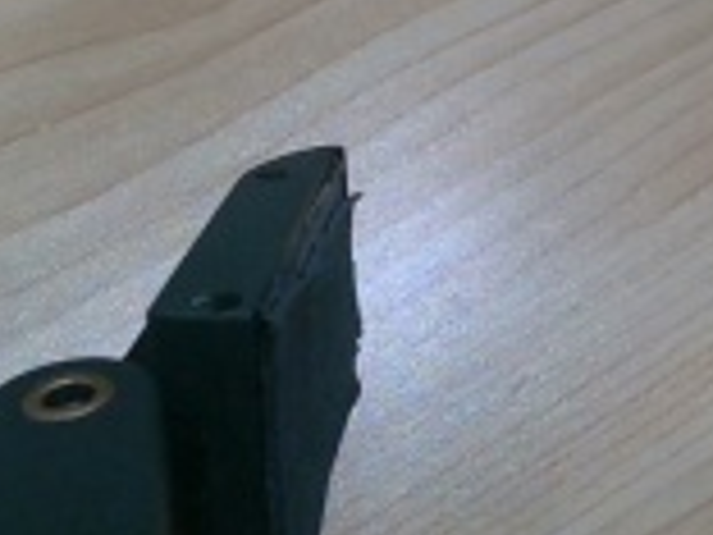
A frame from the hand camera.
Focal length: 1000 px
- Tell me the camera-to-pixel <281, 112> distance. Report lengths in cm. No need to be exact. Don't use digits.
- Sixteen centimetres
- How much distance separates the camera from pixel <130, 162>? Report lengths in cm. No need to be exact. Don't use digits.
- Sixteen centimetres
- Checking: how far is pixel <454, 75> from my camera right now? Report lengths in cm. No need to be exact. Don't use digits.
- Seventeen centimetres
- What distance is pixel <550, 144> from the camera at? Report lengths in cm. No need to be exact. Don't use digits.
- Seventeen centimetres
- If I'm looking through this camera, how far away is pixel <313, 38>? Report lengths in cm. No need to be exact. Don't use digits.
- Seventeen centimetres
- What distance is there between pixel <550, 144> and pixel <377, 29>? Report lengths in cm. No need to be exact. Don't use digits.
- Four centimetres
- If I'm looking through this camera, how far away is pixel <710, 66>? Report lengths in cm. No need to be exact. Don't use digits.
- Eighteen centimetres
